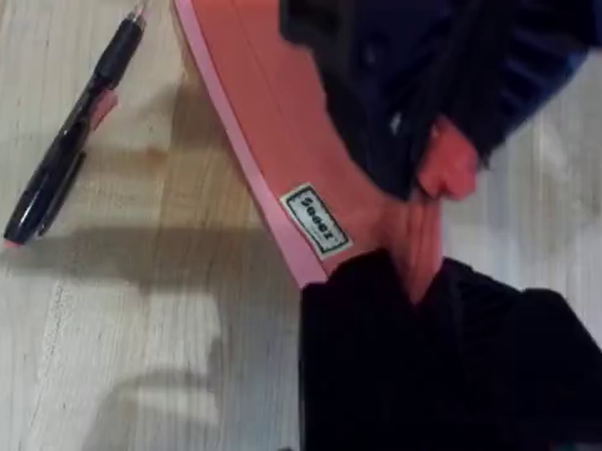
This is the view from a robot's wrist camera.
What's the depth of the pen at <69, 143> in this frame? That's 22.6 centimeters.
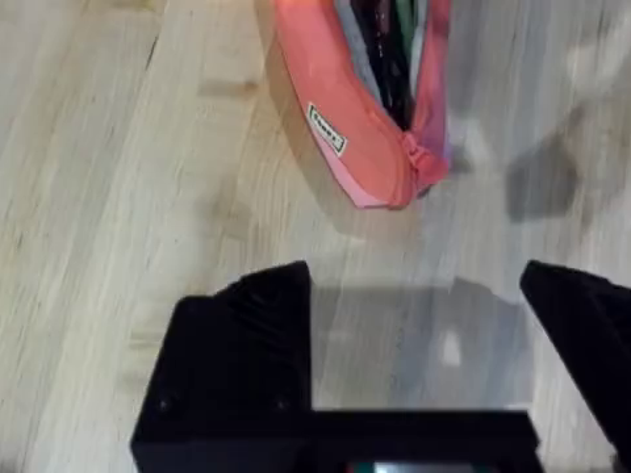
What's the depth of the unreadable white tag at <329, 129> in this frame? That's 31.6 centimeters.
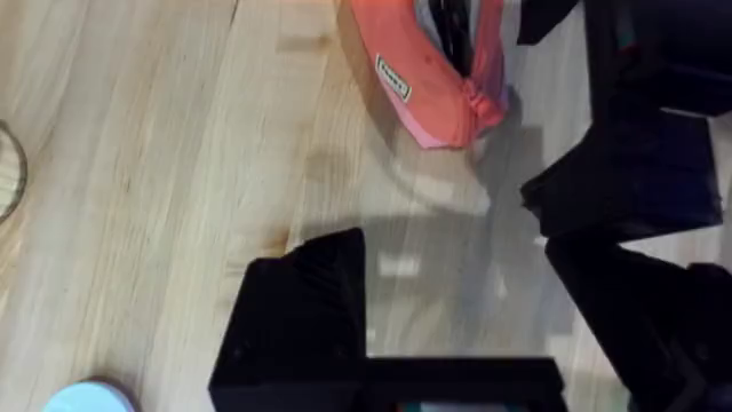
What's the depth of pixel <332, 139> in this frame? That's 34.3 centimeters.
